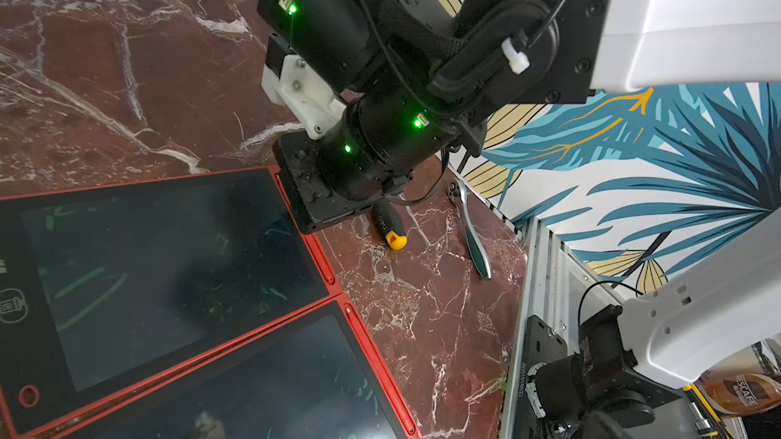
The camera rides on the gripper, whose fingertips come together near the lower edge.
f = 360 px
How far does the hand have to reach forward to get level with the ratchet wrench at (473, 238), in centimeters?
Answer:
Approximately 37.3cm.
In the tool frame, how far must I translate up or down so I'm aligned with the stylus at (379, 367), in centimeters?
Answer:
Down 17.3cm.
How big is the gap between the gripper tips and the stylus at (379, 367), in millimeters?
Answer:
Approximately 251mm.
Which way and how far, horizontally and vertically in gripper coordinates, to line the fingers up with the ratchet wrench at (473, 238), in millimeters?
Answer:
Right 96mm; down 153mm.
